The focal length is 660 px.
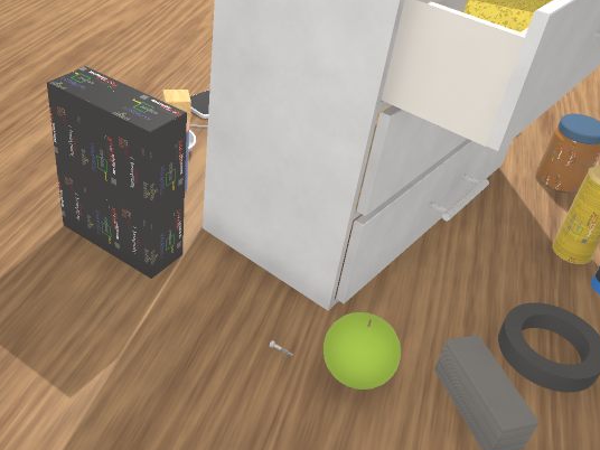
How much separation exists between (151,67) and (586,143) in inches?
30.20

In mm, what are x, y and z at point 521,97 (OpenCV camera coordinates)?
(183, -106, 561)

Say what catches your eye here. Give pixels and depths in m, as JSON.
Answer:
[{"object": "block", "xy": [485, 396], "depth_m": 0.667}, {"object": "can", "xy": [591, 214], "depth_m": 0.884}, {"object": "box", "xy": [120, 168], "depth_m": 0.727}]

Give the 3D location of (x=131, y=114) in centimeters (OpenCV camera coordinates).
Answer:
(-18.1, -11.8, 69.3)

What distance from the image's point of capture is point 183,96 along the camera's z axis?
1080mm

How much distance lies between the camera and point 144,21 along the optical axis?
55.36 inches

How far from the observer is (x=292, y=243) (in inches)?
31.00

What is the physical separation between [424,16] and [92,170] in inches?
16.27

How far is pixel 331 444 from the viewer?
2.156 feet

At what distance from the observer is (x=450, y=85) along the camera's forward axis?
1.933 feet

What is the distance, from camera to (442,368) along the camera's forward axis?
2.407 ft

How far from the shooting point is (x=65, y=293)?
0.761 m

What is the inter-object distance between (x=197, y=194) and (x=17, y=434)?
1.422ft

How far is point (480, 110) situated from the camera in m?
0.582

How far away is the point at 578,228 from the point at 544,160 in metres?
0.204
